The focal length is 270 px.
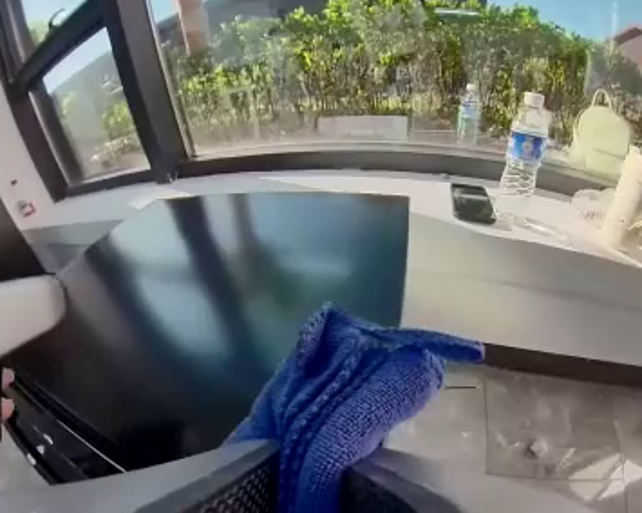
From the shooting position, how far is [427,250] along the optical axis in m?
0.51

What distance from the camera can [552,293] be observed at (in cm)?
45.9

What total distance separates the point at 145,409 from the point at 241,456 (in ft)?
0.40

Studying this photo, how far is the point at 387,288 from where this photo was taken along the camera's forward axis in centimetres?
21.8

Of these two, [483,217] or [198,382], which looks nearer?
[198,382]

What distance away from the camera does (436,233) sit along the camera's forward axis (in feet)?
1.61

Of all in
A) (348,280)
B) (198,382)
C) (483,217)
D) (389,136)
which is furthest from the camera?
(389,136)

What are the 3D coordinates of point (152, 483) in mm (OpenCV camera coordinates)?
(-48, 62, 52)

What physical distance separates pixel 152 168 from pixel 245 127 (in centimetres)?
35.3

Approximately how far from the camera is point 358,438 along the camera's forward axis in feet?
0.24

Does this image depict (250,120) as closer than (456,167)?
No

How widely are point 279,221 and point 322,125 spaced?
0.61 m

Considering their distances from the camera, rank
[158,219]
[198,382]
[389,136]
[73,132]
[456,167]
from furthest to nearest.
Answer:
[73,132], [389,136], [456,167], [158,219], [198,382]

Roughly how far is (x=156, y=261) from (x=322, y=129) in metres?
0.69

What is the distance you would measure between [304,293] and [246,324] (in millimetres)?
53

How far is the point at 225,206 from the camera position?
1.239 ft

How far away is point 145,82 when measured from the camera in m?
0.72

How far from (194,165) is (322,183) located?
0.49 m

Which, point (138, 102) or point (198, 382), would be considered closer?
point (198, 382)

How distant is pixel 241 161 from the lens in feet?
2.75

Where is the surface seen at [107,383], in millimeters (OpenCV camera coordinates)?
(-162, 91, 158)

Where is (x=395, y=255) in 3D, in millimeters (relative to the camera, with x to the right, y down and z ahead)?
(68, -2, 252)

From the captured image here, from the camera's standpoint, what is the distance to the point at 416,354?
9.2 centimetres
